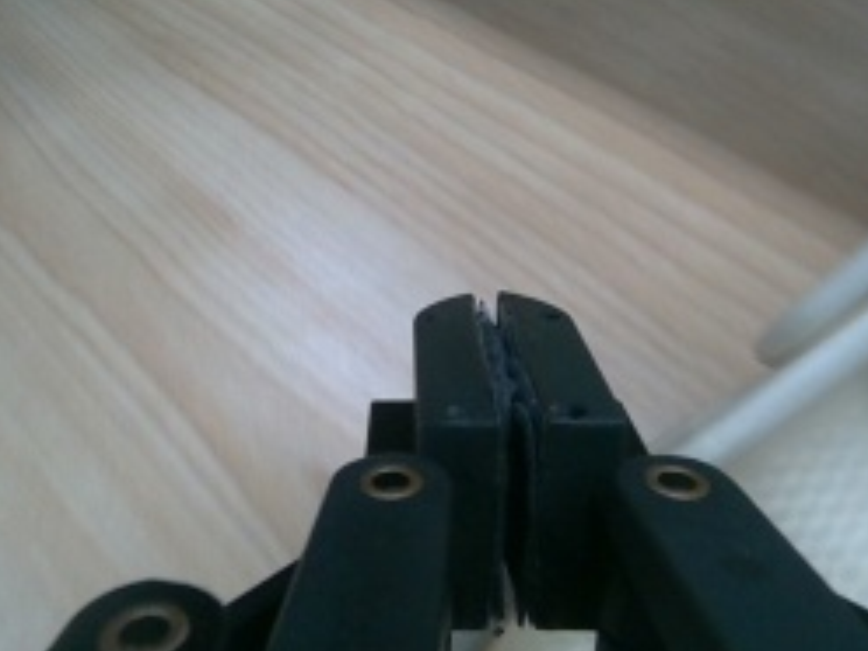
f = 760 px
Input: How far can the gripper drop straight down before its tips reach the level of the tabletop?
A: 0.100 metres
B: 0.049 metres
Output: B
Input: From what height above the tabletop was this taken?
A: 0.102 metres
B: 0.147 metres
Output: B
